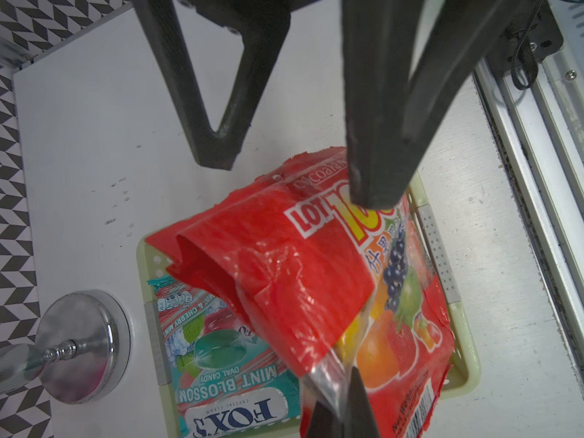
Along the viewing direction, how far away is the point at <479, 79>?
Looking through the camera, the point at <479, 79> is about 0.265 m away.
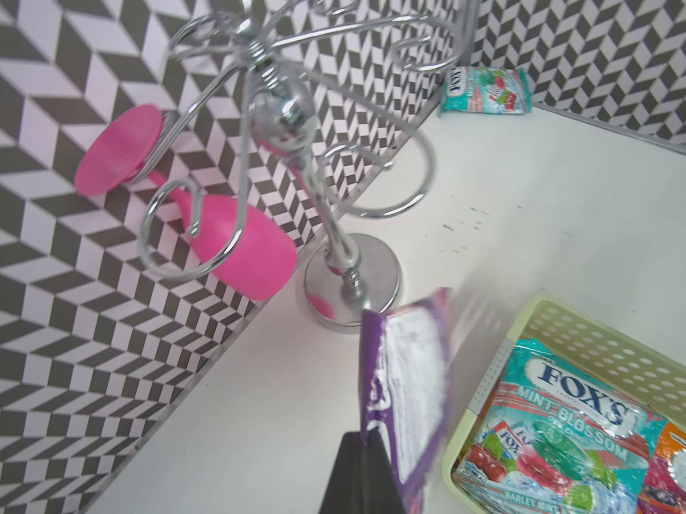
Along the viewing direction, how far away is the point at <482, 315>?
Looking through the camera, the point at <482, 315> is about 0.382 m away.
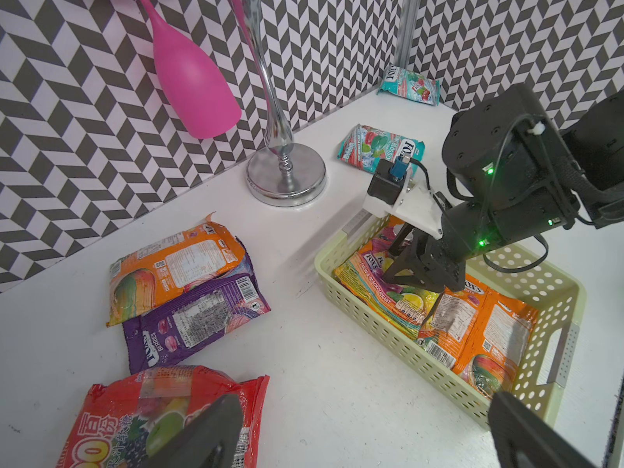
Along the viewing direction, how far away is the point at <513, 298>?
Looking through the camera, the point at <513, 298> is about 0.354 m away.
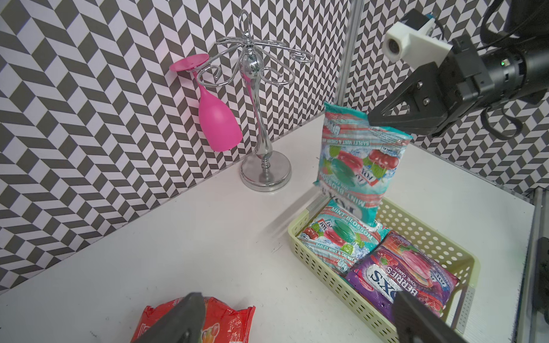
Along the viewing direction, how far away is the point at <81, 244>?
Looking through the camera, the point at <81, 244> is about 0.454 m away.
